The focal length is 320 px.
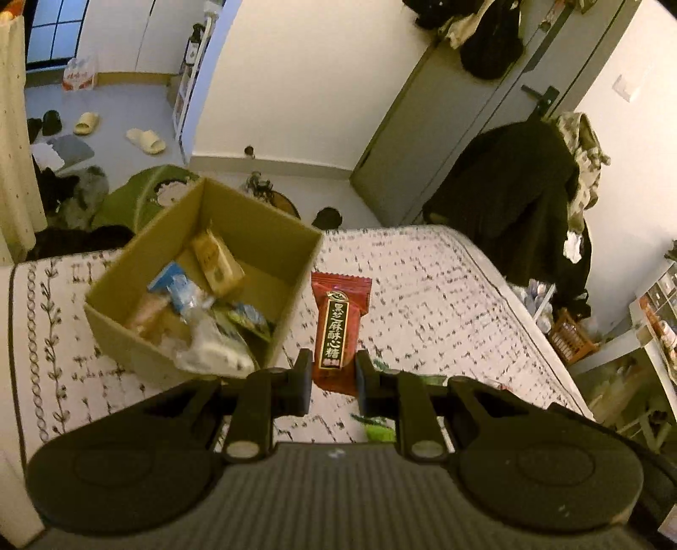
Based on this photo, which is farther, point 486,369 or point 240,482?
point 486,369

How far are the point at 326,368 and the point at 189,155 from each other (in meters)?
1.32

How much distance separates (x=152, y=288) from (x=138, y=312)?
40 millimetres

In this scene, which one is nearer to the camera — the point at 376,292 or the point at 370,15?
the point at 376,292

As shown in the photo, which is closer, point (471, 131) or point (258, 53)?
point (258, 53)

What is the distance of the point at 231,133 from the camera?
1166mm

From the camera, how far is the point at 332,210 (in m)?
1.35

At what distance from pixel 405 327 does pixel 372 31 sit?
4.197 feet

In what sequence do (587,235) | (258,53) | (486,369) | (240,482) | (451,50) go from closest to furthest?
(240,482)
(486,369)
(587,235)
(258,53)
(451,50)

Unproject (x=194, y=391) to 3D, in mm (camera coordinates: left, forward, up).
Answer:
(42, 84, -32)

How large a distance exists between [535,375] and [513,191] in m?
0.40

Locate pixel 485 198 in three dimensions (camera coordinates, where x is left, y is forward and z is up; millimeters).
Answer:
(-347, 656, 195)

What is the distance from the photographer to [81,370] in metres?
0.22

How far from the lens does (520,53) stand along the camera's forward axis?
33.57 inches

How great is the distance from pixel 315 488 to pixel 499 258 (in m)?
0.74

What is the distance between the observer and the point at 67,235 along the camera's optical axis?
2.113ft

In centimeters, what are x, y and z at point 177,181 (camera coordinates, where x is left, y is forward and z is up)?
(62.9, 108.9, 40.0)

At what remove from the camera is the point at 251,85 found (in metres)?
1.03

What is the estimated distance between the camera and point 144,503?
0.122 feet

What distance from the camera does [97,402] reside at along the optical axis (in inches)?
8.18

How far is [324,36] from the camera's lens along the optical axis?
38.34 inches

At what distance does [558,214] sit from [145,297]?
79.8 centimetres

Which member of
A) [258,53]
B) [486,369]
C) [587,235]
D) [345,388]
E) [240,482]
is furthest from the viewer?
[258,53]
